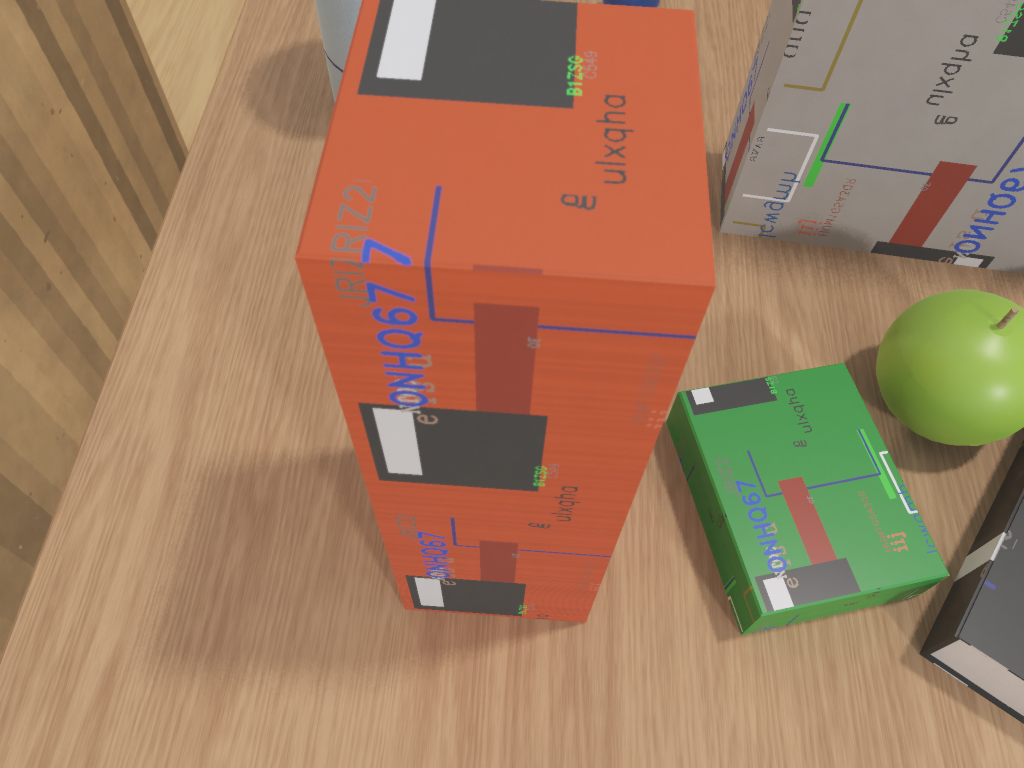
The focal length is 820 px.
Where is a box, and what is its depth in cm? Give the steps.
Location: (509, 283)
Edge pixels: (306, 295), (702, 320)
Size in pixels = sqrt((702 - 306)**2 + (320 - 295)**2) = 397 px
Real size ~ 6.6 cm
Distance from the camera = focal length * real size / size in pixels = 820 * 6.6 / 397 = 13.6 cm
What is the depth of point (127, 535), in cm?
31.0
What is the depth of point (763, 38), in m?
0.357
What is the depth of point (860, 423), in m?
0.313
